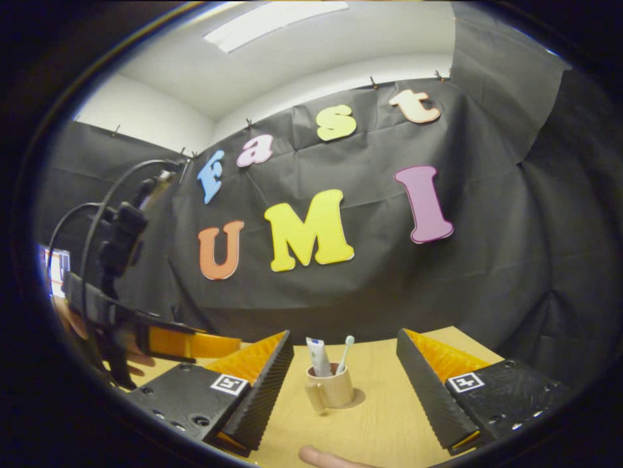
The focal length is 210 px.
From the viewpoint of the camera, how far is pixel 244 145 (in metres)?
1.238

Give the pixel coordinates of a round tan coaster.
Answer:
[355, 397]

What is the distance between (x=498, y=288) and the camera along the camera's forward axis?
0.430 m

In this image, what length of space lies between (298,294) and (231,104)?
10.504 ft

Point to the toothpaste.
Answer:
(317, 356)

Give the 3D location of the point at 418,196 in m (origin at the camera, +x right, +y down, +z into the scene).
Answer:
(0.345, -0.143, 0.612)

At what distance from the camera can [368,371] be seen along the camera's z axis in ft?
1.329

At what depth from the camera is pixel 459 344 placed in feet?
1.257

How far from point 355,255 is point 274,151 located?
798 mm

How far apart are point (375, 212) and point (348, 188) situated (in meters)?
0.174

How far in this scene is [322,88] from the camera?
1.739 metres

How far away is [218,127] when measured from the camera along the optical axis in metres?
2.475

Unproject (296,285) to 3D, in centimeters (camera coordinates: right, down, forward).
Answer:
(-5.9, 21.8, 76.4)

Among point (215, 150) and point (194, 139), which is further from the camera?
point (194, 139)

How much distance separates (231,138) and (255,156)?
48.3 centimetres

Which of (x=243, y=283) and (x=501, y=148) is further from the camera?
(x=243, y=283)

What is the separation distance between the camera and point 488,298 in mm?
446

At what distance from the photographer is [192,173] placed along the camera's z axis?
58.40 inches
